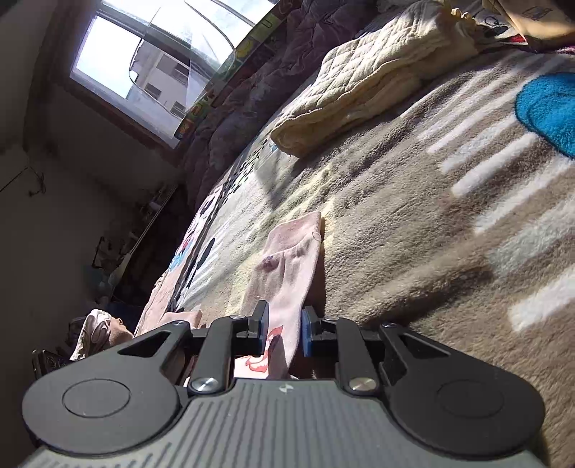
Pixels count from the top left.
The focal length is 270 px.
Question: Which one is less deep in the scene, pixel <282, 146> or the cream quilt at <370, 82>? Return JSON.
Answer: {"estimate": "cream quilt at <370, 82>"}

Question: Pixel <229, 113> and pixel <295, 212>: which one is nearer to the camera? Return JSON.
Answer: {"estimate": "pixel <295, 212>"}

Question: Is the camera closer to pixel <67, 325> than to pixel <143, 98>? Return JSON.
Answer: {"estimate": true}

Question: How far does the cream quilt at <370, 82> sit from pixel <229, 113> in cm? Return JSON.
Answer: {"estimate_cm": 131}

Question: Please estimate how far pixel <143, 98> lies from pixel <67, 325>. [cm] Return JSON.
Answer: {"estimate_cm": 166}

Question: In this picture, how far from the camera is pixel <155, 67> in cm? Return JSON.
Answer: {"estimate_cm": 136}

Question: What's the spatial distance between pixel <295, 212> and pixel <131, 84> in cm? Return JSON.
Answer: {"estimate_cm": 196}

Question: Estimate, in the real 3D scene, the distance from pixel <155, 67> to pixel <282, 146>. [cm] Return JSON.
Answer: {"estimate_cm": 171}

